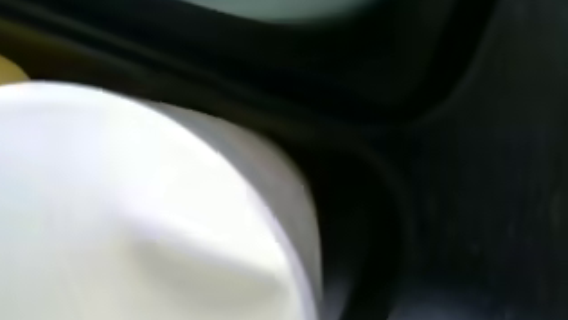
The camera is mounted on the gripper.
Camera-to-pixel (466, 153) range, in cm? Answer in a sentence.

In this image, the depth of pixel (466, 153) is roughly 15.5 cm.

Camera-to-pixel (443, 155) range, in cm? Answer in a sentence.

In this image, the depth of pixel (443, 155) is roughly 15.6 cm.

Camera-to-pixel (223, 115) range, in cm? Answer in a sentence.

In this image, the depth of pixel (223, 115) is roughly 16.4 cm.

Camera-to-pixel (567, 151) range, in cm? Answer in a sentence.

In this image, the depth of pixel (567, 151) is roughly 15.1 cm.

Camera-to-pixel (288, 35) range, in cm? Answer in a sentence.

In this image, the depth of pixel (288, 35) is roughly 16.0 cm.

Camera-to-pixel (497, 205) range, in cm? Answer in a sentence.

In this image, the depth of pixel (497, 205) is roughly 15.4 cm.

How much distance separates the camera from pixel (347, 90), in cm? Answer in a sentence.

Seen from the camera, pixel (347, 90) lies at a depth of 15.9 cm.

